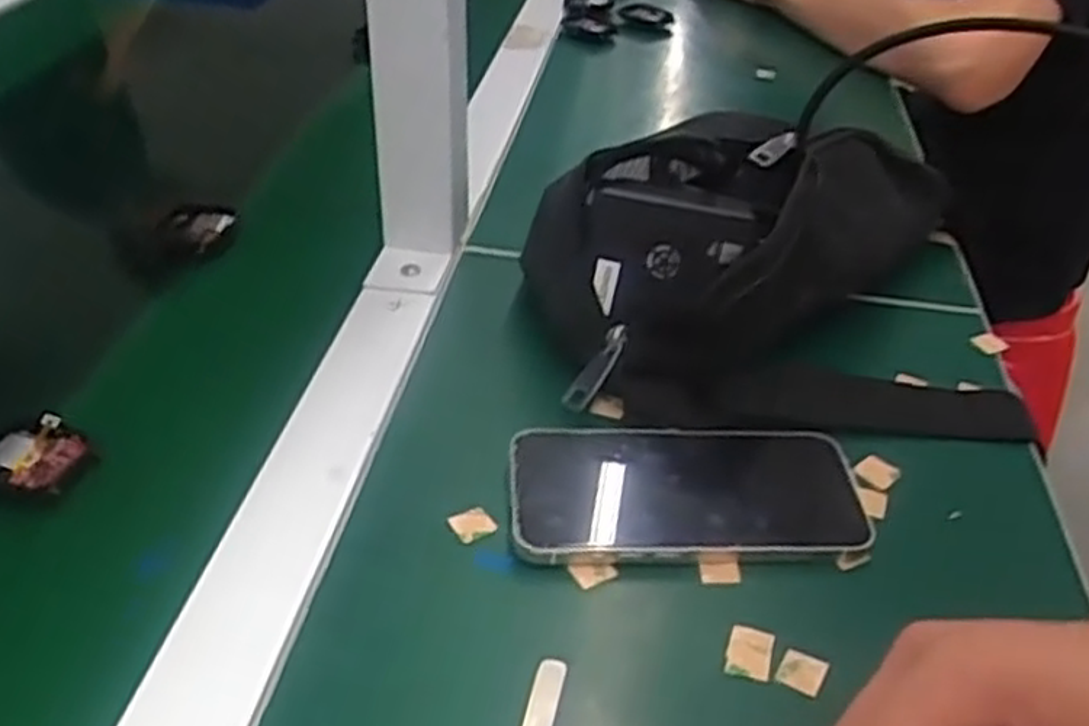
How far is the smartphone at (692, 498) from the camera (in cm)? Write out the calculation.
Edge pixels: (508, 496), (860, 498)
Real size across the line of sight ≈ 14.6 cm
Size in the image = √((860 - 508)² + (498 - 496)²) = 352 px
Focal length ≈ 1000 px
Depth = focal length · real size / size in the image = 1000 · 14.6 / 352 = 41.5 cm
